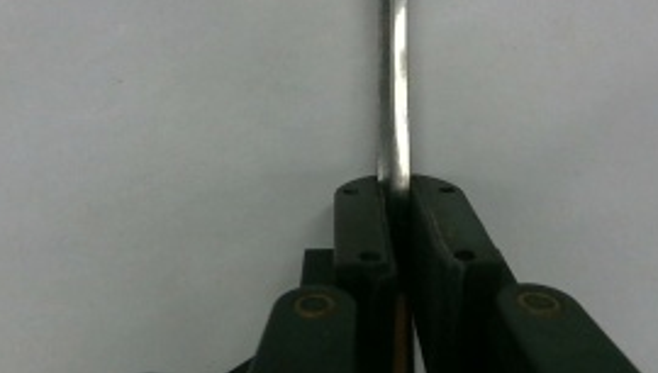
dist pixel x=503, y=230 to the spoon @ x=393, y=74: 0.040 m.
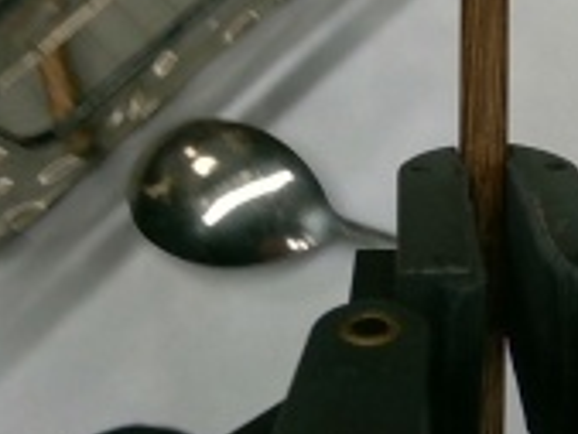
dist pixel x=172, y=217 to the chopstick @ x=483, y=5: 0.127 m.
